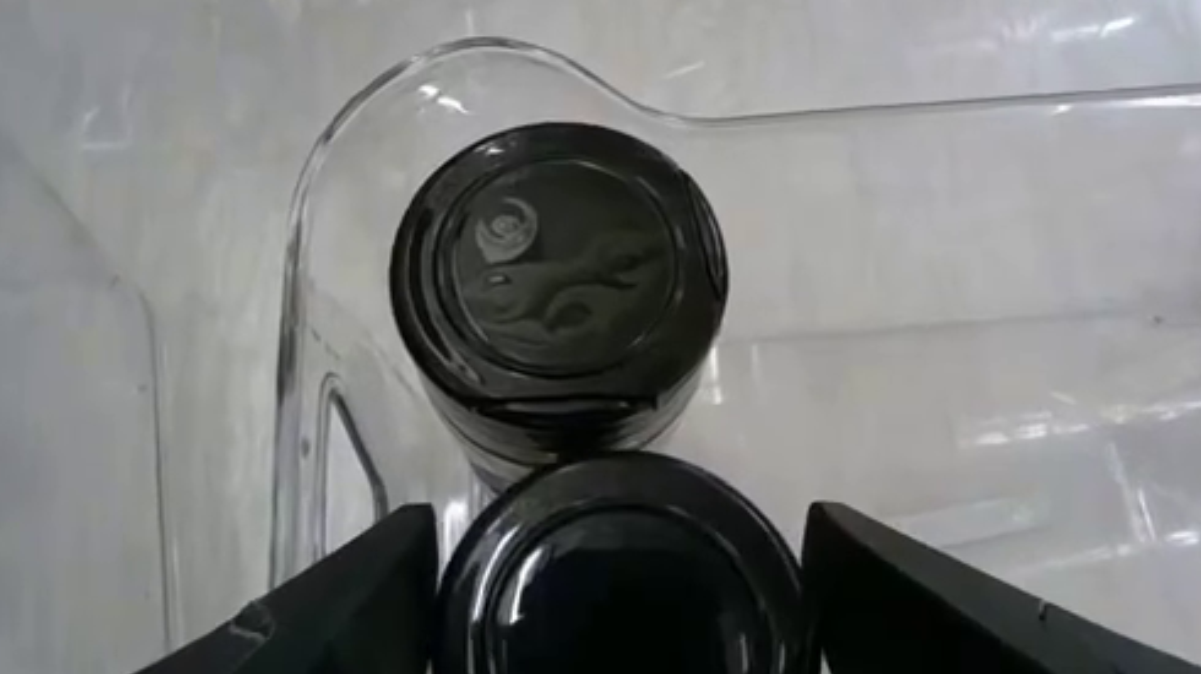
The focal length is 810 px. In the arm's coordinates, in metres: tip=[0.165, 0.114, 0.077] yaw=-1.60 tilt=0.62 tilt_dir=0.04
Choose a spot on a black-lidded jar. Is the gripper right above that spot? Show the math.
Black-lidded jar: at (618, 616)
Where the gripper would land: (641, 551)
Offset right in the picture ≈ -0.004 m
Offset up in the picture ≈ -0.009 m
Picture right, in the arm's axes = (cos(yaw), sin(yaw)) = (cos(-1.60), sin(-1.60)) = (-0.029, -1.000)
Picture up, in the arm's axes = (-sin(yaw), cos(yaw)) = (1.000, -0.029)
Move = offset right * picture right + offset up * picture up = -0.004 * (-0.029, -1.000) + (-0.009) * (1.000, -0.029) = (-0.009, 0.004) m
New position = tip + move = (0.165, 0.114) + (-0.009, 0.004) = (0.156, 0.118) m
Length of the move = sqrt((-0.009)^2 + 0.004^2) = 0.010 m
Lined up (within 0.02 m)? 0.010 < 0.02, so yes
